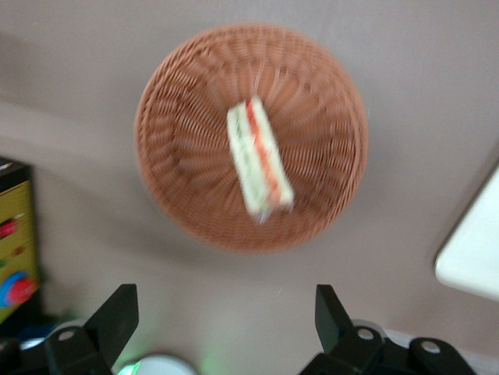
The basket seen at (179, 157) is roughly 0.289 metres across.
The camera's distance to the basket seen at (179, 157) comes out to 0.440 metres.
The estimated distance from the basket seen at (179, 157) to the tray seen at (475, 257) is 0.474 metres.
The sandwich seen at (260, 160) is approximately 0.051 metres in width.
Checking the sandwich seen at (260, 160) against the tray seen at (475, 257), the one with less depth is the sandwich.
